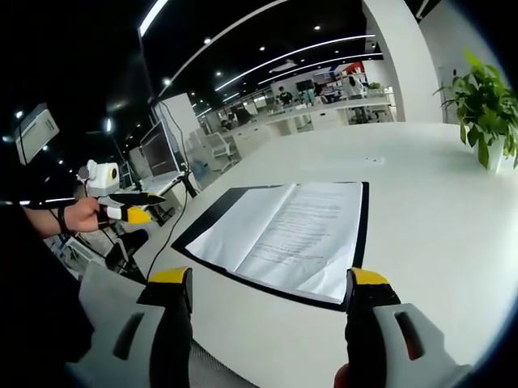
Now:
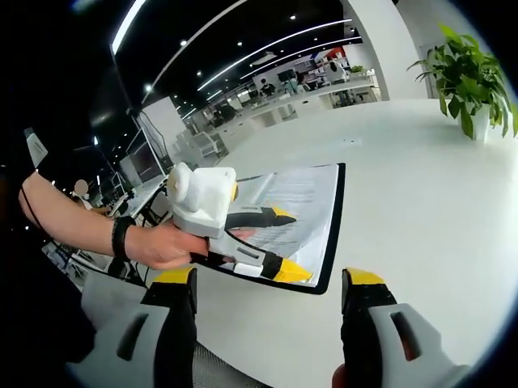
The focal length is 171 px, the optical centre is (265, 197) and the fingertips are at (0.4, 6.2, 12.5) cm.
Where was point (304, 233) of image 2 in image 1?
[330, 249]
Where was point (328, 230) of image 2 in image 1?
[354, 248]
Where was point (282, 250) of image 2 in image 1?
[308, 265]
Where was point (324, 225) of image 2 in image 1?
[351, 243]
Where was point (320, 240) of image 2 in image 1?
[346, 257]
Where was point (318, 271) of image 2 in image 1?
[344, 288]
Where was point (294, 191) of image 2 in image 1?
[318, 206]
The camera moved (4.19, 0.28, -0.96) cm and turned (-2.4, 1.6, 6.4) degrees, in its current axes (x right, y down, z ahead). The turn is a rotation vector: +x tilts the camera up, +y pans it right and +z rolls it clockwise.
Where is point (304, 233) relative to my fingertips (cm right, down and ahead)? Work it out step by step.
Match in image 1: (330, 249)
Lens distortion: too large to triangulate
Estimated depth ≈ 26.3 cm
Right of the camera ≈ 6.2 cm
Down from the camera ≈ 5.7 cm
From the fingertips = (right, down, depth) - fingertips = (6.2, 5.7, 26.3) - (0.4, 6.2, 12.5) = (5.8, -0.5, 13.8) cm
Is that point where the fingertips would close? no
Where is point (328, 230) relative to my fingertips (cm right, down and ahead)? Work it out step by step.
Match in image 1: (354, 248)
Lens distortion: too large to triangulate
Estimated depth ≈ 25.0 cm
Right of the camera ≈ 9.7 cm
Down from the camera ≈ 5.1 cm
From the fingertips = (right, down, depth) - fingertips = (9.7, 5.1, 25.0) - (0.4, 6.2, 12.5) = (9.3, -1.1, 12.5) cm
Is that point where the fingertips would close? no
